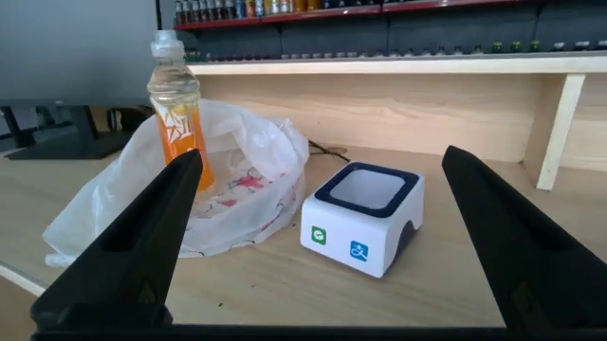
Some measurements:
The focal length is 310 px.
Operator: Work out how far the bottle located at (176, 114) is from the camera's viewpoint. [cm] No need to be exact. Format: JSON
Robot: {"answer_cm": 41}
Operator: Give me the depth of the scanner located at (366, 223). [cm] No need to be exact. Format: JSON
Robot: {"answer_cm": 28}
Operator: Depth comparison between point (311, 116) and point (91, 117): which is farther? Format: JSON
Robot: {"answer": "point (91, 117)"}
